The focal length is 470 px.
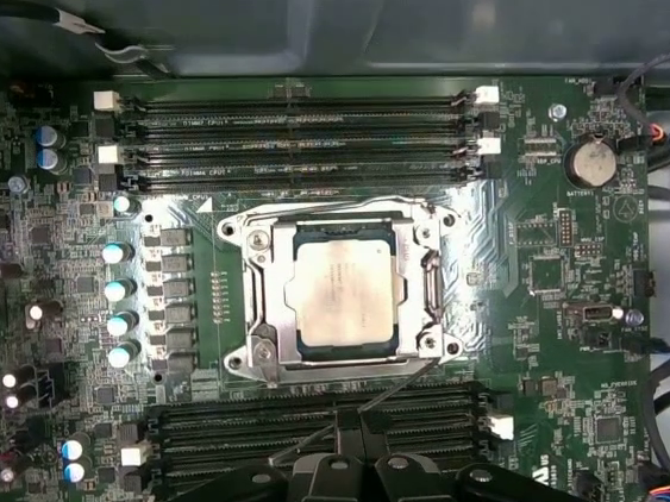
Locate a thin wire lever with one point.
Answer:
(400, 387)

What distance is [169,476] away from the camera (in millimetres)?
191

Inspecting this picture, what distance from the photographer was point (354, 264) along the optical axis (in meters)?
0.19

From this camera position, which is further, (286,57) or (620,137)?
(620,137)

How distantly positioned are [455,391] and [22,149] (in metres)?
0.21

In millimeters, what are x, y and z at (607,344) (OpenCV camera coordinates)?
(120, 41, 208)

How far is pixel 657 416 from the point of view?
0.24 meters

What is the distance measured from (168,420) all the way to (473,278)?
0.14m

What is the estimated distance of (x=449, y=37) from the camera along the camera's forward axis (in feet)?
0.56

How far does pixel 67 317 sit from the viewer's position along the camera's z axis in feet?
0.62

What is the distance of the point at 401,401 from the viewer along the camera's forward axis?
8.00 inches

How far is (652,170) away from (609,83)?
0.172ft

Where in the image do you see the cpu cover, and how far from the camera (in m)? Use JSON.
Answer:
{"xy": [420, 240], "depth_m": 0.199}

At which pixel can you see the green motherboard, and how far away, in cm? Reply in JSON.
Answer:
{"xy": [546, 280], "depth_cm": 21.3}

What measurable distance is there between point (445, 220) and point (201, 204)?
0.10m

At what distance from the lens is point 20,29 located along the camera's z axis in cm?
14.6

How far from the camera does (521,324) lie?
0.21 metres

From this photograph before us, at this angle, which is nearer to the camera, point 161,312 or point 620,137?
point 161,312

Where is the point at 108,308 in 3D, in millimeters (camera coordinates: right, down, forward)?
(-92, 24, 191)
